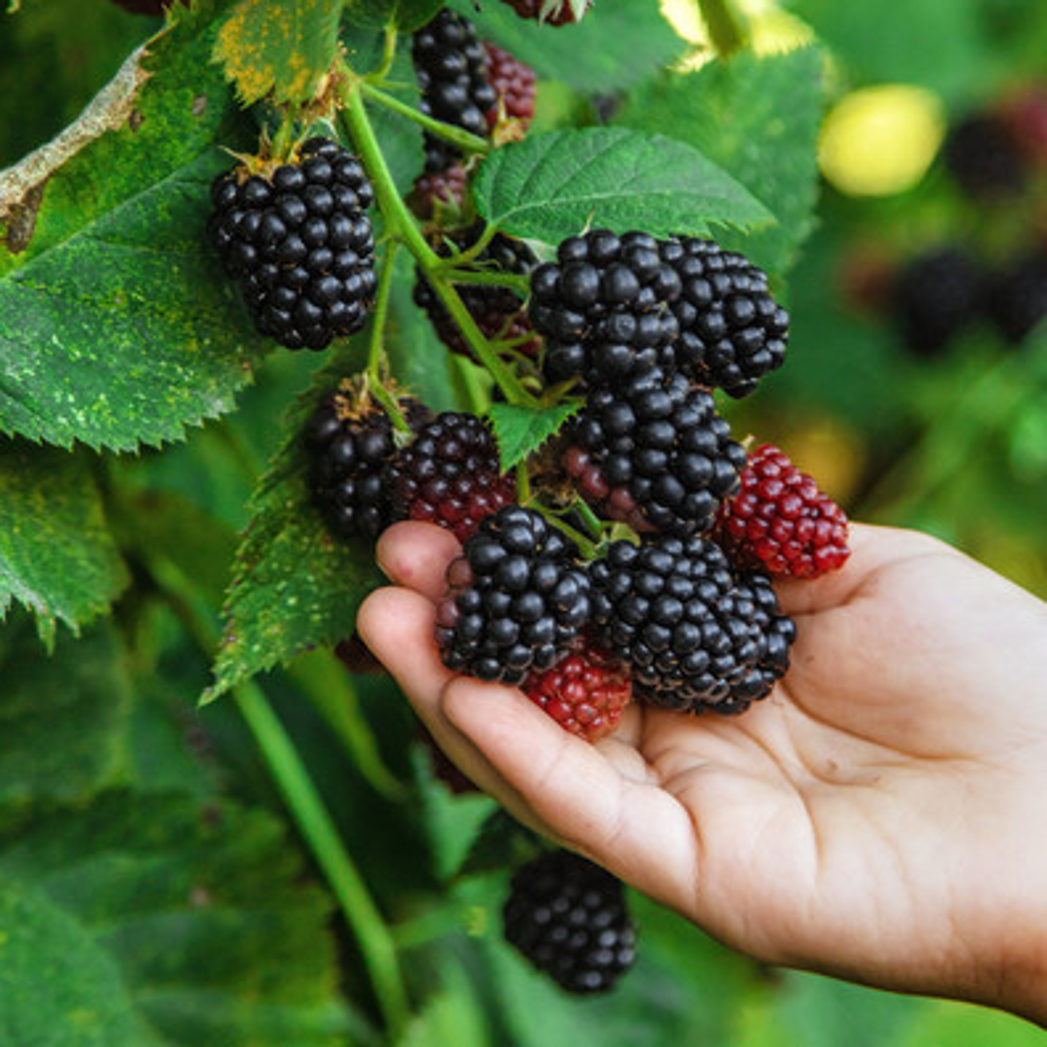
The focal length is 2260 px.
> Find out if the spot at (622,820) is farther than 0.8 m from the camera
no
